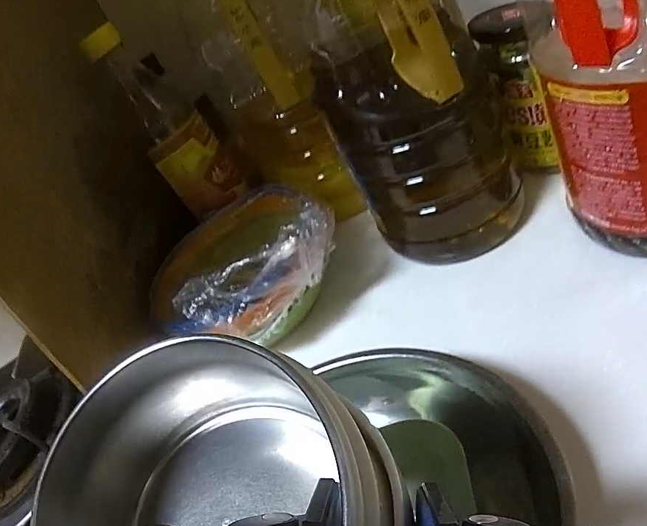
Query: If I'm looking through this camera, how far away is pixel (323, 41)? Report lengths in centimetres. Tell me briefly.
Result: 30.1 centimeters, roughly.
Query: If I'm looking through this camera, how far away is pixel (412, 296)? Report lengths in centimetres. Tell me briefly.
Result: 36.7 centimeters, roughly.
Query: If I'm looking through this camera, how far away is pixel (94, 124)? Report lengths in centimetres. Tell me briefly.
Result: 42.2 centimeters, roughly.
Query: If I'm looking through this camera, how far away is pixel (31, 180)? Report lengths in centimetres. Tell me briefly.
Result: 32.8 centimeters, roughly.
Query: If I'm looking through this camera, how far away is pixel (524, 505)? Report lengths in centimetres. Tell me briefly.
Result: 19.6 centimeters, roughly.
